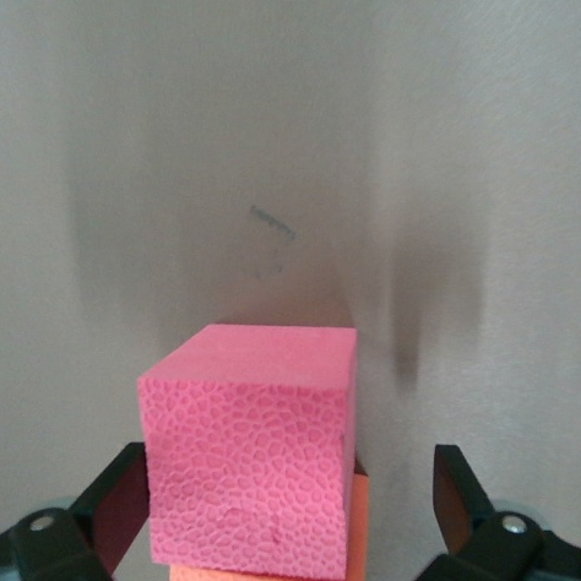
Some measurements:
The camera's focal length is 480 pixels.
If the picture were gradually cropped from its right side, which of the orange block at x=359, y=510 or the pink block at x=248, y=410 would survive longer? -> The pink block.
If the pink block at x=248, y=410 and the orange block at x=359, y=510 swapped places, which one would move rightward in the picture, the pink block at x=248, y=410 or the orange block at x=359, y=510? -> The pink block.
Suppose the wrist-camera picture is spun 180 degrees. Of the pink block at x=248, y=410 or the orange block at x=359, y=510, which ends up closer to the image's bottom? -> The pink block.
